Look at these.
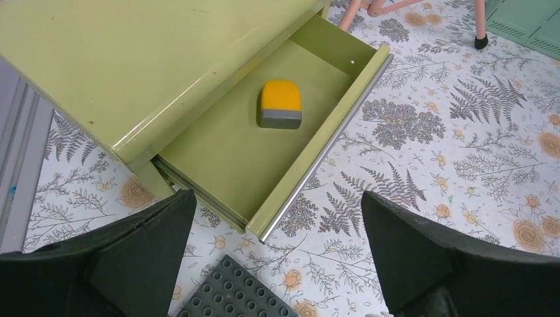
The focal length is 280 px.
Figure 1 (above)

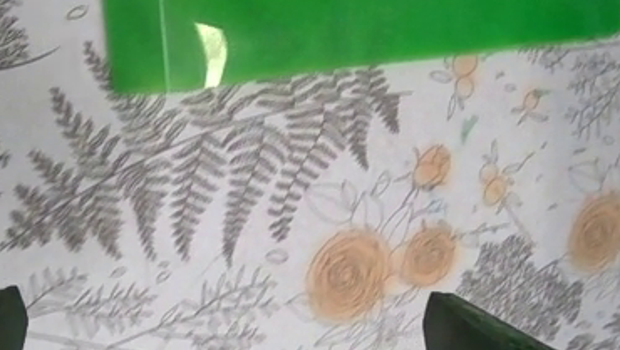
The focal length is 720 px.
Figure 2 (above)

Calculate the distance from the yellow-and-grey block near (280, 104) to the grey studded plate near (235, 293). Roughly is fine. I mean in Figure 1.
roughly 21 cm
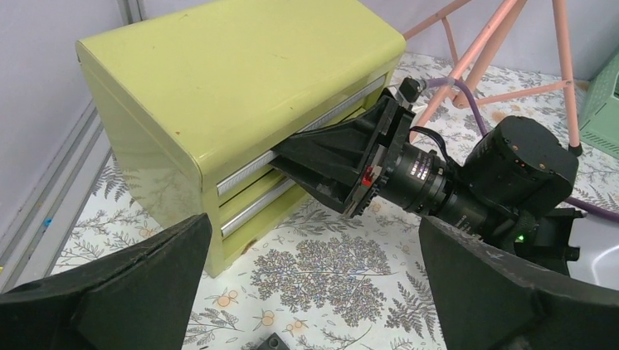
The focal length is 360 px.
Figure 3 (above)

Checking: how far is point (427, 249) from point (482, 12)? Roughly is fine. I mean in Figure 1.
roughly 54 cm
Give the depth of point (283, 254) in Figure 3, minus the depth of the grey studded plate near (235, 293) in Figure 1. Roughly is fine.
9 cm
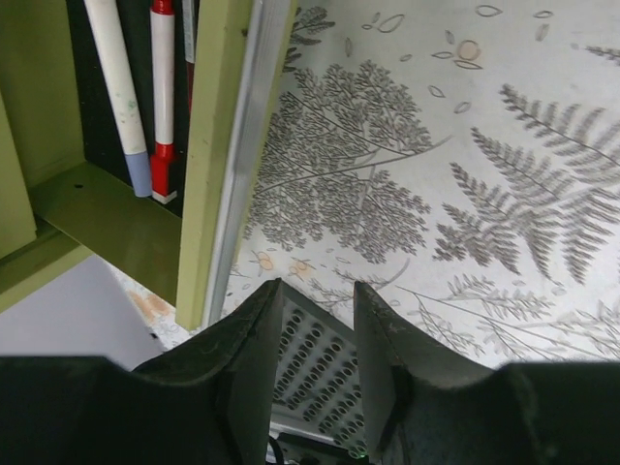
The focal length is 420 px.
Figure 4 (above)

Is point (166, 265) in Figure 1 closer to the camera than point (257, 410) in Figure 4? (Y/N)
N
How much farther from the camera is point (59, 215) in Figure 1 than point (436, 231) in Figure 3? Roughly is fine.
20 cm
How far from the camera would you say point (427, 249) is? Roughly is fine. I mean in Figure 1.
roughly 8 cm
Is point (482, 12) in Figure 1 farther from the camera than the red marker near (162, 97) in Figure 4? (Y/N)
Y
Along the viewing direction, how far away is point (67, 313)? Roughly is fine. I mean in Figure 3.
roughly 7 cm
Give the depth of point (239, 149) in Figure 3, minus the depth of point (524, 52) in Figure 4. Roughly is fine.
11 cm
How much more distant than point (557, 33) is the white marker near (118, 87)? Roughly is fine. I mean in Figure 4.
roughly 8 cm
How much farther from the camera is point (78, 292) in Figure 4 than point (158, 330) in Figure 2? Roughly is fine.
22 cm
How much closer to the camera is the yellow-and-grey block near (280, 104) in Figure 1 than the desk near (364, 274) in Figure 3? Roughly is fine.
9 cm
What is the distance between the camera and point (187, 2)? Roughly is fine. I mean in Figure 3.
roughly 66 cm
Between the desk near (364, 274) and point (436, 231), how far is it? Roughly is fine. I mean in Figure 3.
roughly 28 cm
